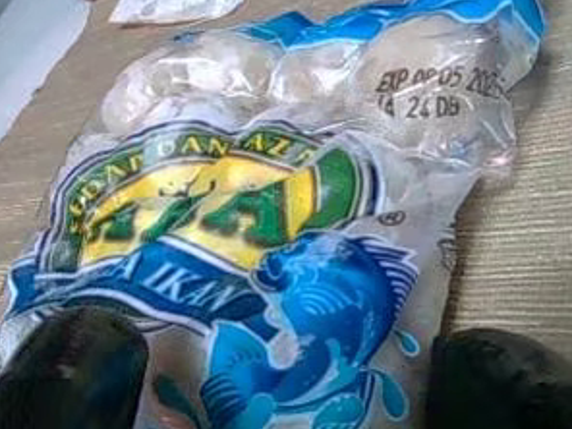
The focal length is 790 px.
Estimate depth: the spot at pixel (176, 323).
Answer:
11.2 centimeters.
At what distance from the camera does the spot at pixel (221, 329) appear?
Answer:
10.7 centimeters.
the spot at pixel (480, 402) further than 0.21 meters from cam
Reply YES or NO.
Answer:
NO.
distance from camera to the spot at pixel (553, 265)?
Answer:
12.0 centimeters.
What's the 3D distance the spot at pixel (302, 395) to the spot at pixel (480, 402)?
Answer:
2.2 centimeters.
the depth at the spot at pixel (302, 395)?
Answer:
9.8 centimeters.
